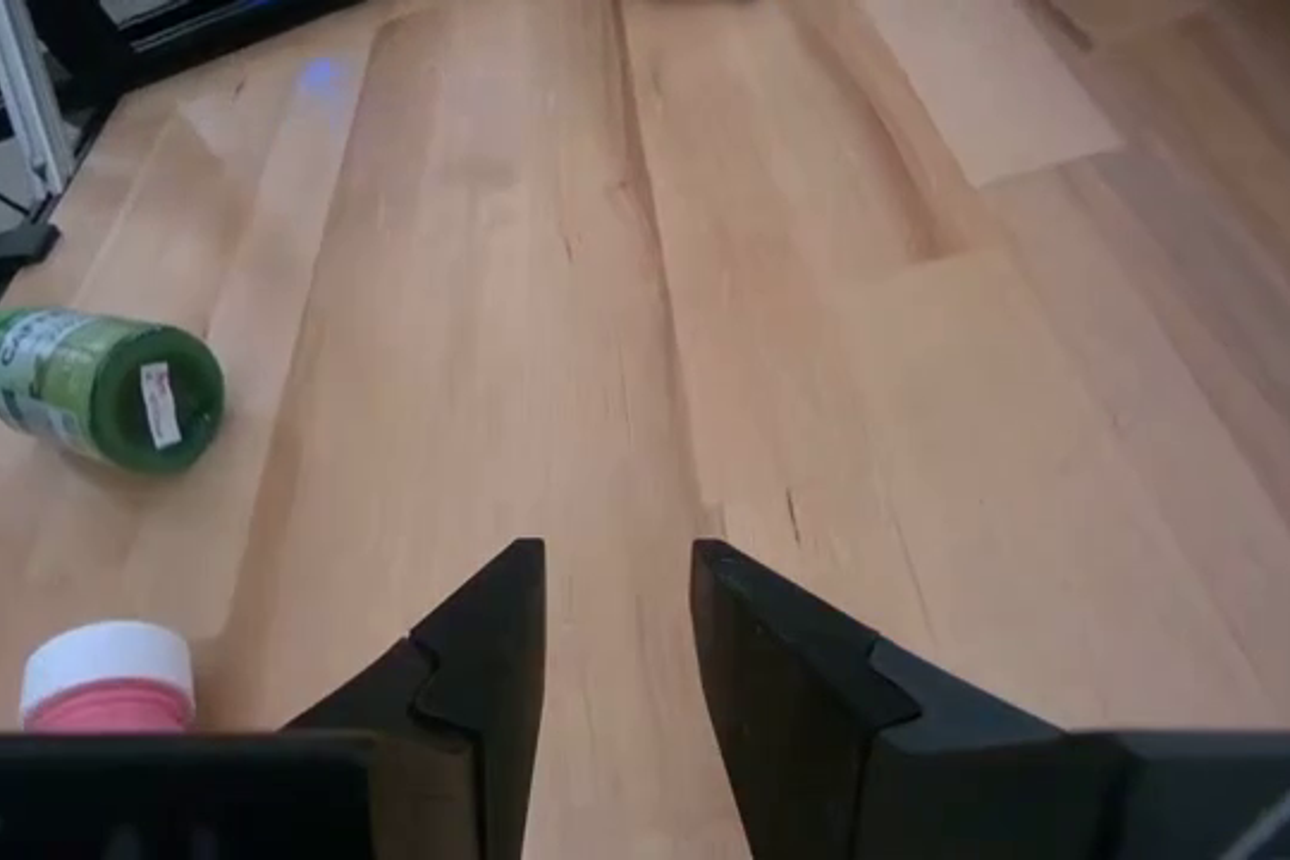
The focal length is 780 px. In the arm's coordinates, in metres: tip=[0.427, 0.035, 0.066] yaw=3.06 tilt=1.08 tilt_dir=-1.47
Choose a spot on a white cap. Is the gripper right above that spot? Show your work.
White cap: pixel (111, 648)
Going straight down, the gripper lands at: (713, 733)
Error right in the image ≈ -0.135 m
Error up in the image ≈ 0.022 m
Image right, in the arm's axes = (cos(yaw), sin(yaw)) = (cos(3.06), sin(3.06)) = (-0.997, 0.082)
Image up, in the arm's axes = (-sin(yaw), cos(yaw)) = (-0.082, -0.997)
Move = error right × image right + error up × image up = -0.135 × (-0.997, 0.082) + 0.022 × (-0.082, -0.997) = (0.133, -0.033) m
New position = tip + move = (0.427, 0.035) + (0.133, -0.033) = (0.560, 0.002) m
Length of the move = √(0.133² + (-0.033)²) = 0.137 m
Lined up (within 0.02 m)? 0.137 ≥ 0.02, so no
